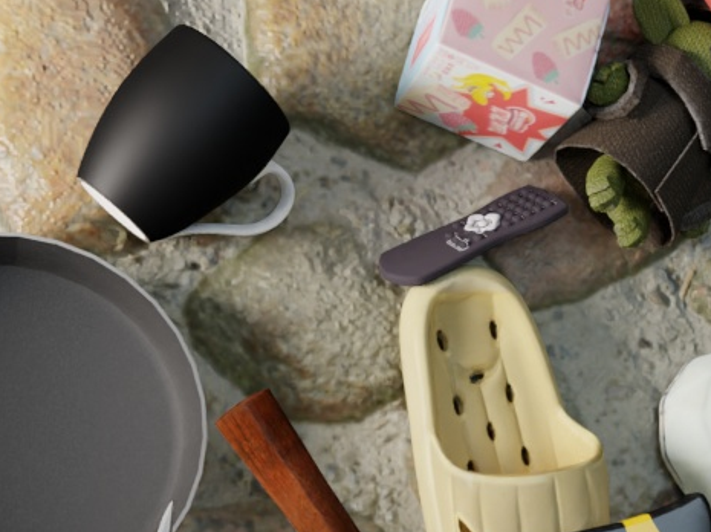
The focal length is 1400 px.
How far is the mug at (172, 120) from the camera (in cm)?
78.3
